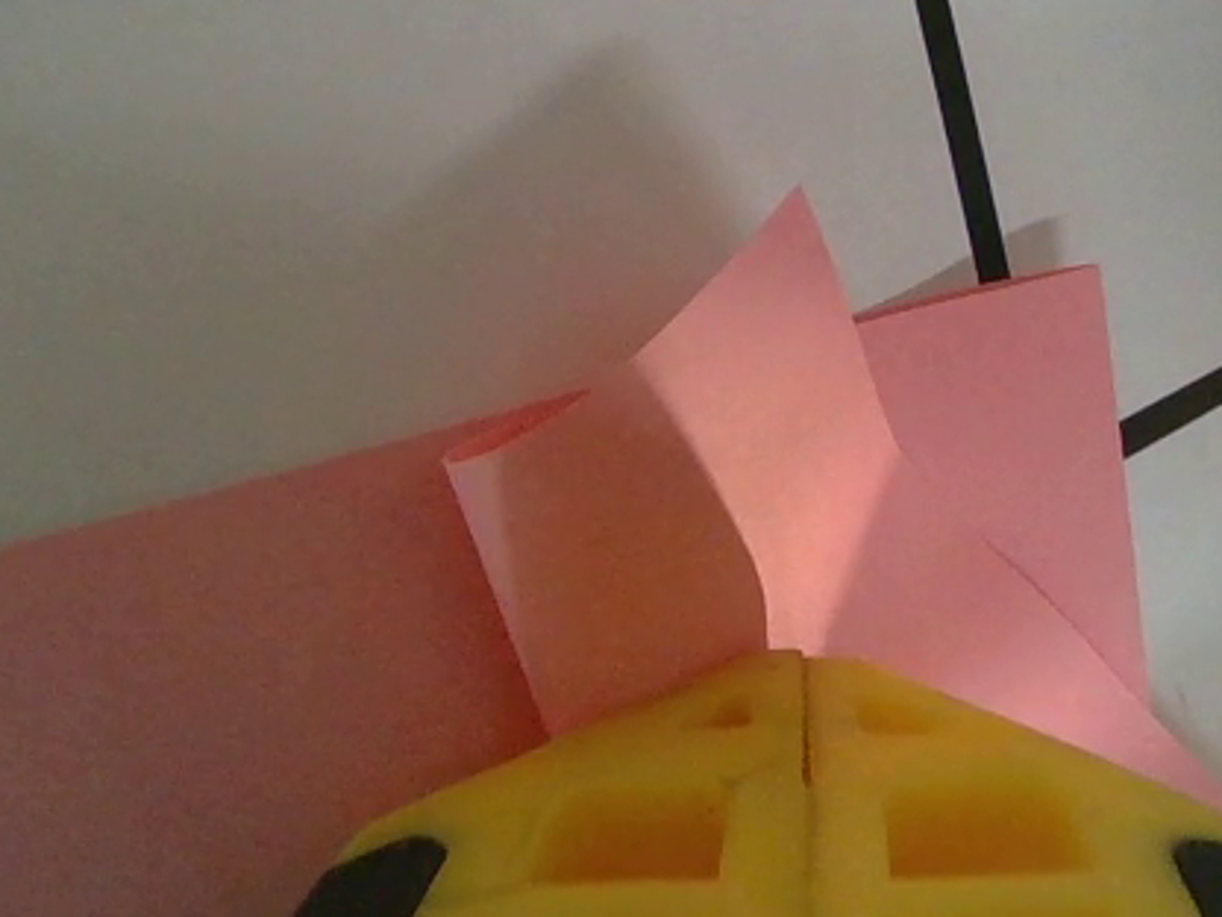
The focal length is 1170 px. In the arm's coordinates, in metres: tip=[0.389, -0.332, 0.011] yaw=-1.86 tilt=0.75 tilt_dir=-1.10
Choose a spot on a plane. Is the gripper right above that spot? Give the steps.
Plane: at (753, 436)
Spot straight below the gripper: (775, 710)
Error right in the picture: about -0.005 m
Error up in the picture: about 0.023 m
Picture right, in the arm's axes = (cos(yaw), sin(yaw)) = (cos(-1.86), sin(-1.86)) = (-0.285, -0.958)
Picture up, in the arm's axes = (-sin(yaw), cos(yaw)) = (0.958, -0.285)
Move = error right * picture right + error up * picture up = -0.005 * (-0.285, -0.958) + 0.023 * (0.958, -0.285) = (0.023, -0.002) m
Goal = tip + move = (0.389, -0.332) + (0.023, -0.002) = (0.412, -0.334) m
Distance to move = sqrt(0.023^2 + (-0.002)^2) = 0.023 m
Lined up (within 0.02 m)? 0.023 >= 0.02, so no
